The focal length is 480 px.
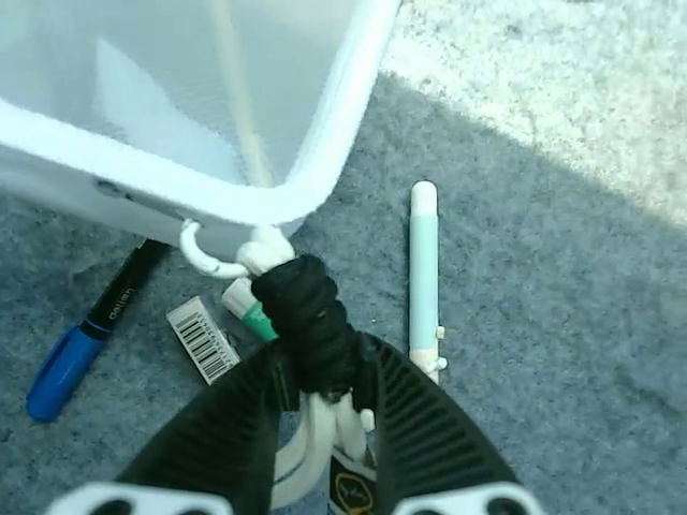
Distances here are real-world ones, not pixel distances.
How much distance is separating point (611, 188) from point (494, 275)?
0.07 m

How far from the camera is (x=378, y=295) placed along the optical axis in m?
0.21

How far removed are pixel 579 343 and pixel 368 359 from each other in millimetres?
137

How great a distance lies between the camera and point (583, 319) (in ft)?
0.70

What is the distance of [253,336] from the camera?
0.672 ft

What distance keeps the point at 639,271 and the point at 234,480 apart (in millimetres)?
203

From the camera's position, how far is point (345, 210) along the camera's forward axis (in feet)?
0.70

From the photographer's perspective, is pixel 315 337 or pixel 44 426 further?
pixel 44 426

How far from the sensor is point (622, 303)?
216 mm

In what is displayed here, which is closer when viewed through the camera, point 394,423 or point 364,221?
point 394,423

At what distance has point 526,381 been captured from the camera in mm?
212

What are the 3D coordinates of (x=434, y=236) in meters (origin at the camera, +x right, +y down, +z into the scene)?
(0.033, -0.009, 0.208)

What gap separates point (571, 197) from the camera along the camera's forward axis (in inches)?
8.59

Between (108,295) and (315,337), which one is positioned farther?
(108,295)

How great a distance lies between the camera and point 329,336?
0.372 ft

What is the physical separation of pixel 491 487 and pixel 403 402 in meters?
0.03

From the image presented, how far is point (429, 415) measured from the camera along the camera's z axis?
97 millimetres

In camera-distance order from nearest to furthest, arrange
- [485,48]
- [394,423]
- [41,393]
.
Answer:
1. [394,423]
2. [41,393]
3. [485,48]

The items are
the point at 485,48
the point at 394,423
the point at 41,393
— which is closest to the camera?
the point at 394,423

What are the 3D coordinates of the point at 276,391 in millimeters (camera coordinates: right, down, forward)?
(-18, 30, 109)

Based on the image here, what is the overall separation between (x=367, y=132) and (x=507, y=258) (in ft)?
0.28

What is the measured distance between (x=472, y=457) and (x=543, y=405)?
0.472ft

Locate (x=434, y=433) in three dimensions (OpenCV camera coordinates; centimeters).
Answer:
(1.5, 3.3, 9.2)
